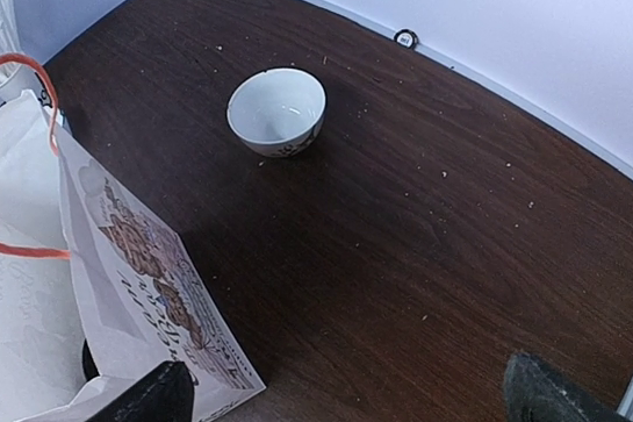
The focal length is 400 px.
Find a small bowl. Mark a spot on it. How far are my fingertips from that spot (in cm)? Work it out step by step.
Where the fingertips would meet: pixel (349, 384), depth ≈ 9.2 cm
Small bowl: pixel (275, 108), depth ≈ 50.0 cm
Forward = object depth − fingertip depth = 50.0 − 9.2 = 40.8 cm
Right of the fingertips ≈ -8.8 cm
Down from the fingertips ≈ -13.7 cm
Distance = √(forward² + right² + down²) = √(40.8² + (-8.8)² + (-13.7)²) = 43.9 cm
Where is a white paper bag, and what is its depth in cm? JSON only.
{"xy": [129, 292], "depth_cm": 19.5}
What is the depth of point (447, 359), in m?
0.353
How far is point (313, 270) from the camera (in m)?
0.410
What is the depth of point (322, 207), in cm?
44.9
